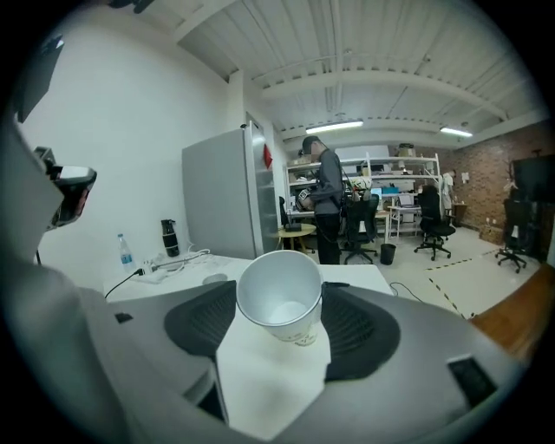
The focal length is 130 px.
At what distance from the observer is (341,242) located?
270.0 centimetres

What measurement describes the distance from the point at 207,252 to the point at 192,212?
295 mm

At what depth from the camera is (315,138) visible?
118.8cm

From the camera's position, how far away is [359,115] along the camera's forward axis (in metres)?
2.242

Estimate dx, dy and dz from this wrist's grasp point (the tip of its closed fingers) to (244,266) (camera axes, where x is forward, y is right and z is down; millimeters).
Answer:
(497, -153, 177)

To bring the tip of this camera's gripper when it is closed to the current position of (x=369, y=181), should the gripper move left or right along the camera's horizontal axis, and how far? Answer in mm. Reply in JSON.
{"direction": "right", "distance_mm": 1194}

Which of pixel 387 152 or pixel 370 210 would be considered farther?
pixel 387 152

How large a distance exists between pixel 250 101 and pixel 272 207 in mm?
1511

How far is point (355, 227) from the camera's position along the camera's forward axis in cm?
172.3

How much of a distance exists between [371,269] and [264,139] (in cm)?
101.7

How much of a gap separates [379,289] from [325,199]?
0.839 metres

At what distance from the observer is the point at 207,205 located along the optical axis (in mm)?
776

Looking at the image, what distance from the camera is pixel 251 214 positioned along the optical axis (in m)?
0.717

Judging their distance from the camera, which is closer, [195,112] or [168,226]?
[168,226]

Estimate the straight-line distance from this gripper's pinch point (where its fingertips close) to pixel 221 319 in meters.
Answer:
0.048

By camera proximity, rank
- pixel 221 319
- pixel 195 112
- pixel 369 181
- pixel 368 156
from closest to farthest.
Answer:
pixel 221 319
pixel 195 112
pixel 369 181
pixel 368 156

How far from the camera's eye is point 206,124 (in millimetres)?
1053

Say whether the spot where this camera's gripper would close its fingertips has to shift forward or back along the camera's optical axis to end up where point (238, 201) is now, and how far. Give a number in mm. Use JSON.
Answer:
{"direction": "forward", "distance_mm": 624}

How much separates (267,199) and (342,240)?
2511mm

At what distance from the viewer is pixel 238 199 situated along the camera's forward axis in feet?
2.391

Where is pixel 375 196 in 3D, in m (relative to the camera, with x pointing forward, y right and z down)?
(1.551, 1.367, -0.316)

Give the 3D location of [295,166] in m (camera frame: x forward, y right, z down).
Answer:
(3.110, 0.449, -1.301)

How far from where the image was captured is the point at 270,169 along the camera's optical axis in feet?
3.262

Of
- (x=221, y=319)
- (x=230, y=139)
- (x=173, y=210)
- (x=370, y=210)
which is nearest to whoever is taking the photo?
(x=221, y=319)

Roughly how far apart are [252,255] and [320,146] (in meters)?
1.172

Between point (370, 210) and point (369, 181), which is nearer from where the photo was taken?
point (369, 181)

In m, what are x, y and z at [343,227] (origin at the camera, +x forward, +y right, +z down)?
(1.923, 1.045, 0.133)
